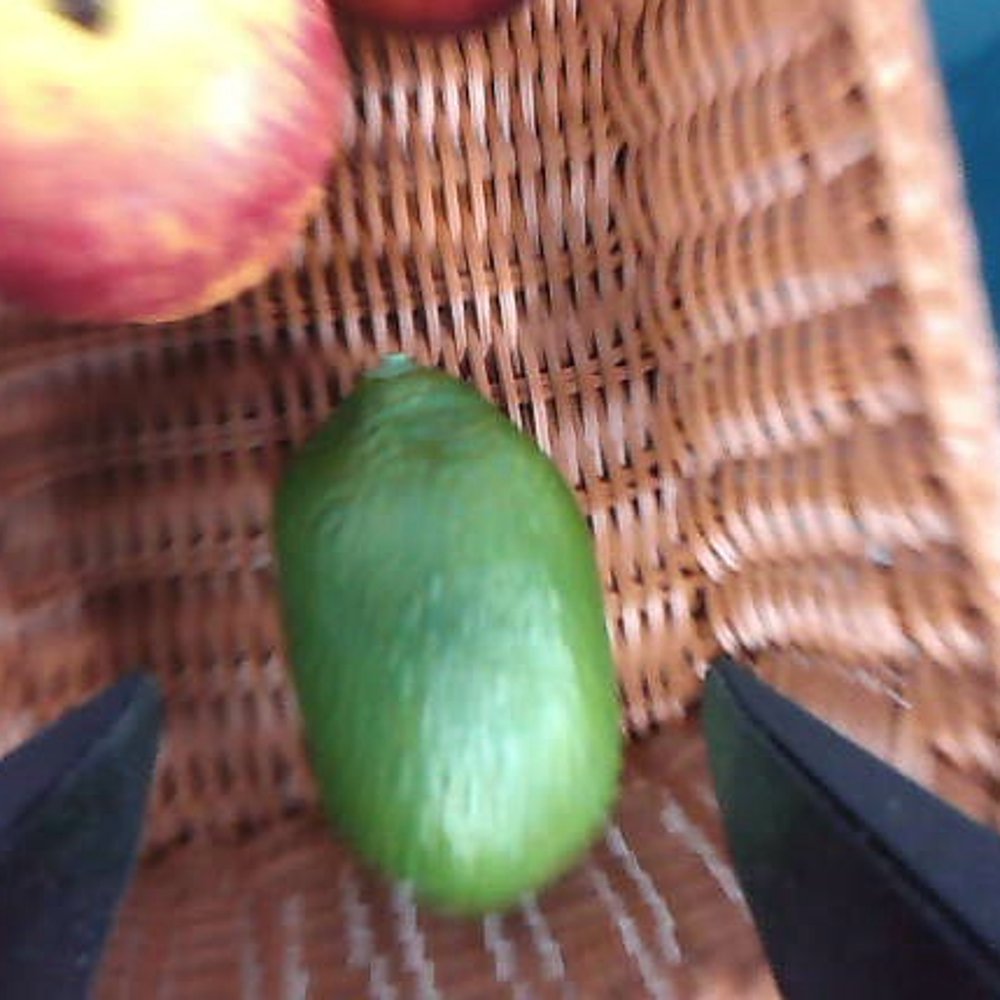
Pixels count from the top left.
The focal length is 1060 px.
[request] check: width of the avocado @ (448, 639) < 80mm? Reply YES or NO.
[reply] YES
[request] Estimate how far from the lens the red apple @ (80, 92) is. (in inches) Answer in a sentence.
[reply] The depth of the red apple @ (80, 92) is 5.4in.
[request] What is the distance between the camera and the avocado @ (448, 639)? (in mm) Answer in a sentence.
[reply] The z-distance from the camera to the avocado @ (448, 639) is 152mm.
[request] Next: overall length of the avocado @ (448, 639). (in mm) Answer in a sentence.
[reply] Measured end to end, the avocado @ (448, 639) is approximately 87mm.
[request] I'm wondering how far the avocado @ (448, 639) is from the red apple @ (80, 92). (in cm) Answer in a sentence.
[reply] In the real scene, the red apple @ (80, 92) and the avocado @ (448, 639) are separated by 8.9cm, point to point.
